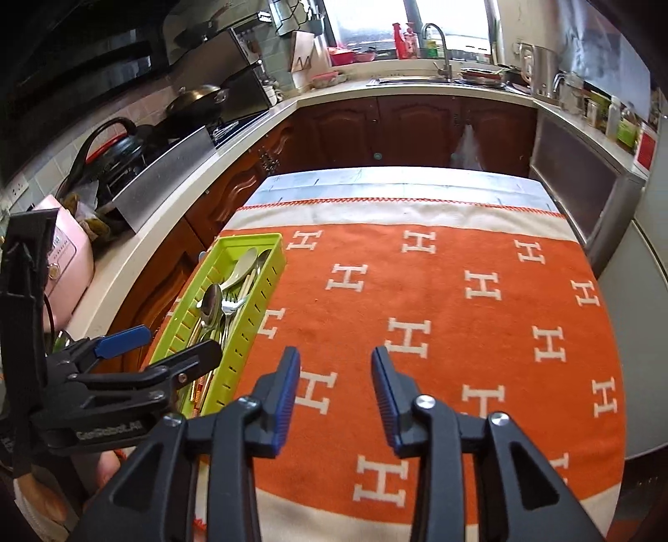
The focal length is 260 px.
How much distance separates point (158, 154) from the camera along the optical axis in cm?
53.2

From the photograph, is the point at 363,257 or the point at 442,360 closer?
the point at 442,360

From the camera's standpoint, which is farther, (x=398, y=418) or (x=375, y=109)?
(x=375, y=109)

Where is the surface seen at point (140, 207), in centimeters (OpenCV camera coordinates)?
(-39.1, -16.2, 38.6)

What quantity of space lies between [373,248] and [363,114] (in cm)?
89.7

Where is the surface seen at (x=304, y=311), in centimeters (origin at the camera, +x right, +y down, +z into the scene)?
(-3.7, 3.0, 30.9)

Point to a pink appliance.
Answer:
(67, 259)

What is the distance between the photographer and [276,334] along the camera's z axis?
11.63 inches

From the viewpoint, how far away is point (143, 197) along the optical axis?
388mm

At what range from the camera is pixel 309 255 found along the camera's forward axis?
0.370 m

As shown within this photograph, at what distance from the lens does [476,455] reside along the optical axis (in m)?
0.062

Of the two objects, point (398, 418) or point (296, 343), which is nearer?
point (398, 418)

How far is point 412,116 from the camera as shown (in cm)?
87.8

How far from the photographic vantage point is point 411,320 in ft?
0.890

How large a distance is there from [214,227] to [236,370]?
44.5cm

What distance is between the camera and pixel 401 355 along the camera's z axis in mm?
249

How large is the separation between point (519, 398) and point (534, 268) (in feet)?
0.611

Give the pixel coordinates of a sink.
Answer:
(434, 75)

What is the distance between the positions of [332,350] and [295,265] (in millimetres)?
147
